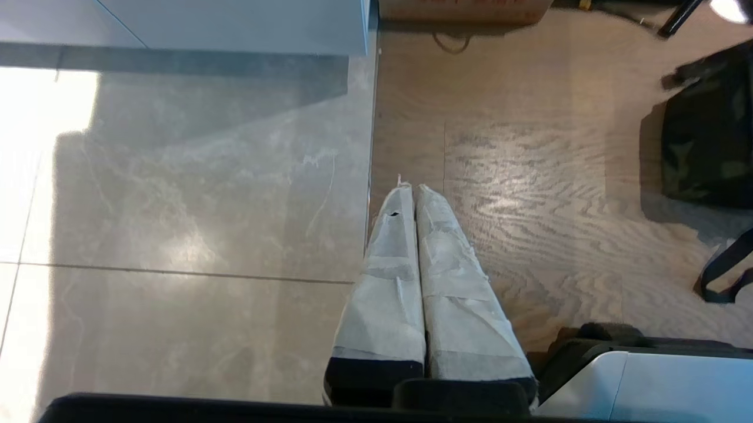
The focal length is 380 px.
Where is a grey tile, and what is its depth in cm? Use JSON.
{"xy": [207, 180], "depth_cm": 67.7}
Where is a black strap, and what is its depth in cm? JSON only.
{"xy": [720, 262], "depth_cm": 63.3}
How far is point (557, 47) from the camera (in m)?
0.70
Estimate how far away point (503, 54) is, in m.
0.70
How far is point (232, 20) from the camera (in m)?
0.52
